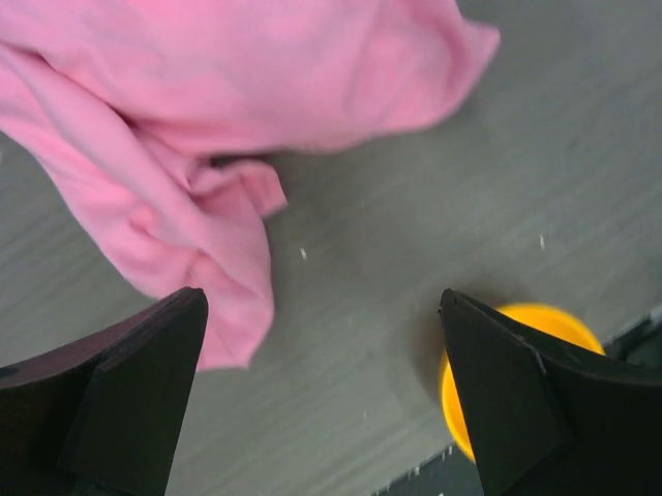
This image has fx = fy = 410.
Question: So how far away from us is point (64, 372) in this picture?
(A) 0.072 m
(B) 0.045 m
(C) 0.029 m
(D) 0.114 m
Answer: A

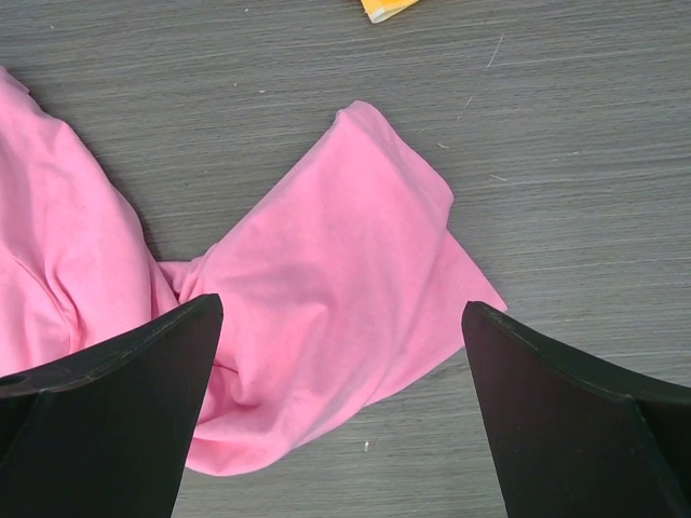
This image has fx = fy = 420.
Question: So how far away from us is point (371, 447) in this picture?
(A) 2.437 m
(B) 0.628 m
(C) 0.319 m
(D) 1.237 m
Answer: C

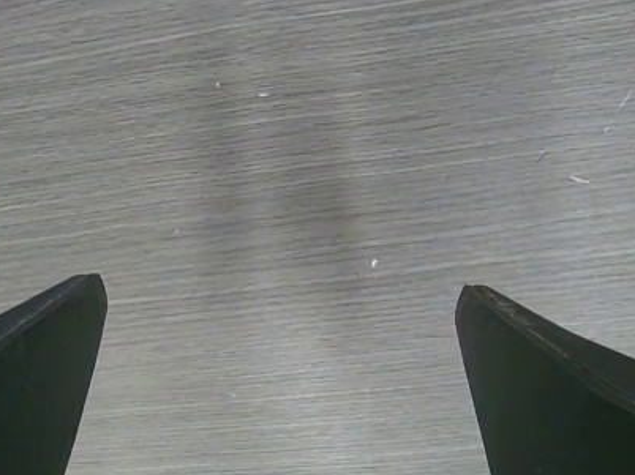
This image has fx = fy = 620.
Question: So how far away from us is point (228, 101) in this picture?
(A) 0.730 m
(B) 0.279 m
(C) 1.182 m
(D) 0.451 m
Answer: B

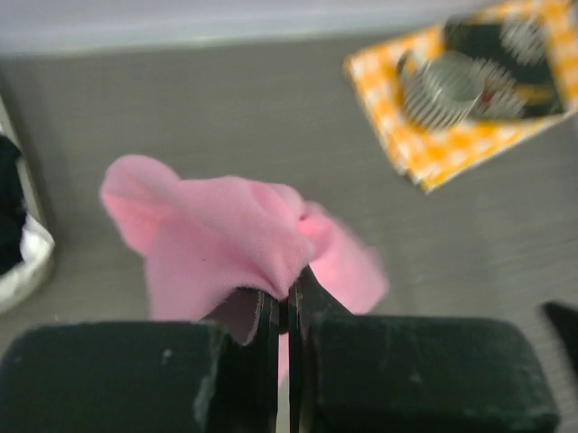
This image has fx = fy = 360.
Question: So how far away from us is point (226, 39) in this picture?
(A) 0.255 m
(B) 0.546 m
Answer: B

